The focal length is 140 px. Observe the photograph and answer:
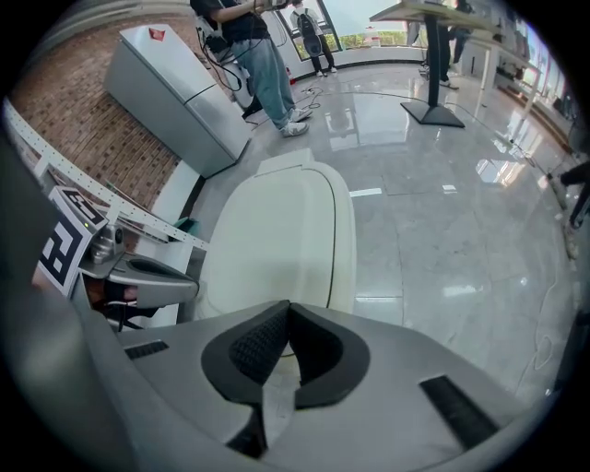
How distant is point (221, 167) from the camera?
4.025ft

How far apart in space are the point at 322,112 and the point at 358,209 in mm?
1102

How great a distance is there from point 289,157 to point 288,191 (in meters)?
0.085

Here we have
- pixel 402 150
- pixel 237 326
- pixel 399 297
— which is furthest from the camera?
pixel 402 150

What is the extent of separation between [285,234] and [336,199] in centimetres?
6.9

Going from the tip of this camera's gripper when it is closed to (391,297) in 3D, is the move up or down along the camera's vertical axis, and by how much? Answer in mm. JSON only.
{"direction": "down", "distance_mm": 153}

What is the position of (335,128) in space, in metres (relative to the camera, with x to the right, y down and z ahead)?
(0.307, -0.771, 0.834)

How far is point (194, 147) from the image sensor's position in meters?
0.985

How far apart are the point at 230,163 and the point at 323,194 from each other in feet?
4.485

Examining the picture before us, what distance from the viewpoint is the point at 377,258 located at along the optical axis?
452mm

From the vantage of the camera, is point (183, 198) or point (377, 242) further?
point (183, 198)

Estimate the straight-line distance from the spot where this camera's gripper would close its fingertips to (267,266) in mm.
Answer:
50

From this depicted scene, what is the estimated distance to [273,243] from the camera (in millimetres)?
154

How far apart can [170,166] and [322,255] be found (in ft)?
5.558

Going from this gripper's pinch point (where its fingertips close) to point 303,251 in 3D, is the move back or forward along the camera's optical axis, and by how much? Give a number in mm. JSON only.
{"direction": "forward", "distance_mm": 34}

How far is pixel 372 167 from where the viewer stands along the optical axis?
595 mm

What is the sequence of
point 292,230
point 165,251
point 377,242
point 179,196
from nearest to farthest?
point 292,230
point 377,242
point 165,251
point 179,196

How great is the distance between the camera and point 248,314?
0.084m

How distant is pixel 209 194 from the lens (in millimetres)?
1194

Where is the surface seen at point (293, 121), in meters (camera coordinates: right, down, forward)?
(0.010, -0.998, 1.013)

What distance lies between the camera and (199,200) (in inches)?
49.46

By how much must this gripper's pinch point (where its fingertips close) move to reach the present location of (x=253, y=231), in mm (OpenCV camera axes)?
(-41, -58, 63)

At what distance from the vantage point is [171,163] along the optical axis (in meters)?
1.046

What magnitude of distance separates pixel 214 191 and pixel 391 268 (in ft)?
4.670

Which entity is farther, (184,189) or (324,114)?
(184,189)

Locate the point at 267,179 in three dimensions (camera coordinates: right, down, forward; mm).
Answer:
(-40, -92, 215)

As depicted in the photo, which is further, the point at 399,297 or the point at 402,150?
the point at 402,150
